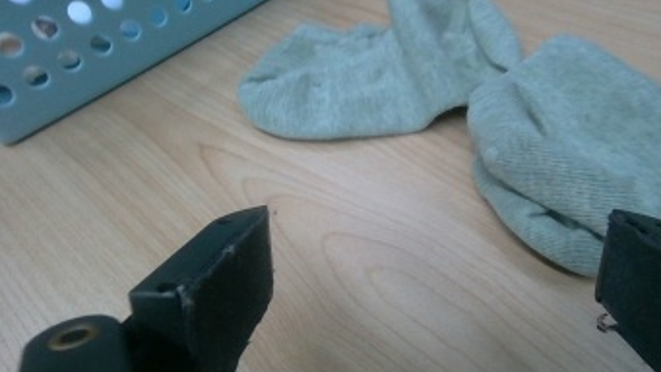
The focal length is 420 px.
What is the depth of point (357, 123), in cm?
17.7
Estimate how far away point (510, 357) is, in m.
0.122
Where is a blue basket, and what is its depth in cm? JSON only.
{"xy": [74, 33], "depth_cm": 18.2}
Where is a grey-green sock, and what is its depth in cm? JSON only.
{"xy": [361, 82], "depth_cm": 19.1}
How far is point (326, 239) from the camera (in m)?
0.150
